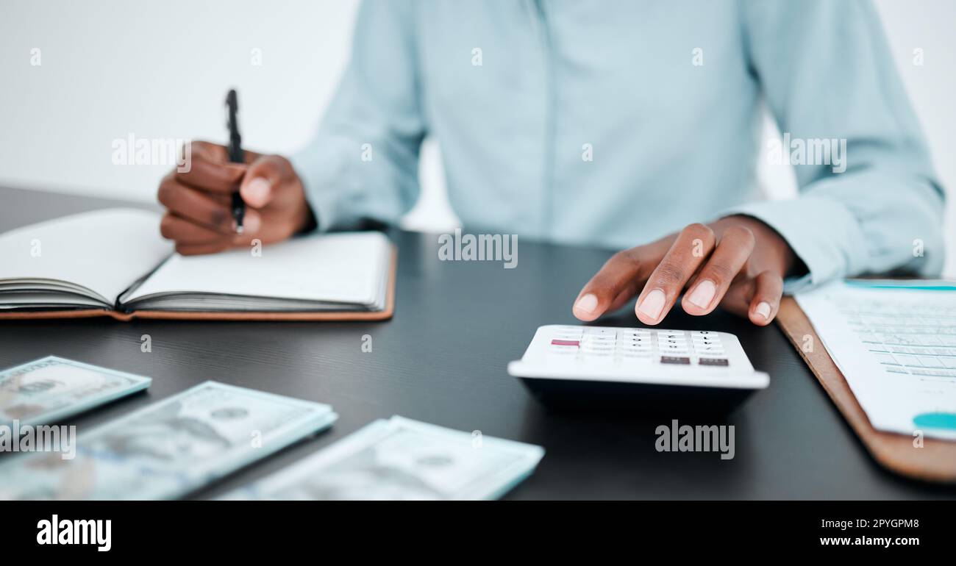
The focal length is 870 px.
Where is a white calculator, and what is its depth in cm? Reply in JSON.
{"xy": [637, 367], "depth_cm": 34.3}
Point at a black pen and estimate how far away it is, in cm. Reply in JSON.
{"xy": [235, 154], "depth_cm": 60.4}
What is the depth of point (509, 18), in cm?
74.6
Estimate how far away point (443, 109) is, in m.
0.796
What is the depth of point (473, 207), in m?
0.812
